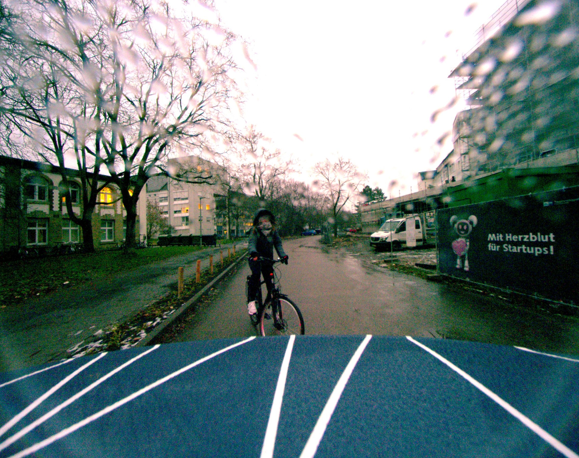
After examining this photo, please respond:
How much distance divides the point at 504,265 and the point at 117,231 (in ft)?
98.9

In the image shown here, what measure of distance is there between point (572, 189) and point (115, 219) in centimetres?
3146

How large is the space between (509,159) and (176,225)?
59855mm

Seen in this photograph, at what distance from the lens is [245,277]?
324 centimetres

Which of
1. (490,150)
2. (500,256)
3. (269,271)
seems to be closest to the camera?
(269,271)

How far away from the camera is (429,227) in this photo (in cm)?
684

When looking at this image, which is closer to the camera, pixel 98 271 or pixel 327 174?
pixel 98 271

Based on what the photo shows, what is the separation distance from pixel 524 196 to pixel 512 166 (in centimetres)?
2254

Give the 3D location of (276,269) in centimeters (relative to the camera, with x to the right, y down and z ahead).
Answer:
(-18, 56, 317)

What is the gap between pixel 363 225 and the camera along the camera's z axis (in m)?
46.8

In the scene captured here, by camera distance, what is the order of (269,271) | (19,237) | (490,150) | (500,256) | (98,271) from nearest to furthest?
(269,271), (500,256), (98,271), (19,237), (490,150)

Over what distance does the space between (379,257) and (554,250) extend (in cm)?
979

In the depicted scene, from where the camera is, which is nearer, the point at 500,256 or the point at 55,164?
the point at 500,256

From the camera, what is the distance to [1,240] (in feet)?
56.4

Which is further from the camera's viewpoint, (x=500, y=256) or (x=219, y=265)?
(x=219, y=265)

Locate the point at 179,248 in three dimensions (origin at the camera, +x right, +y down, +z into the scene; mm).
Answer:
(-10241, 1778, 21441)

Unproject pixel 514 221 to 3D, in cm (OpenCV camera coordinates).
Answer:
(421, -14, 413)

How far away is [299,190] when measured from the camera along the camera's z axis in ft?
130

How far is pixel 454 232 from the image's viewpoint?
18.8ft

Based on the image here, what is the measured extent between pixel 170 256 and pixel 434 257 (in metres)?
14.1

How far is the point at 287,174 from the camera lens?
2708 centimetres

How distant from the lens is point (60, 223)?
66.3ft

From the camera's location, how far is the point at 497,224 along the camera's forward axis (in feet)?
14.8
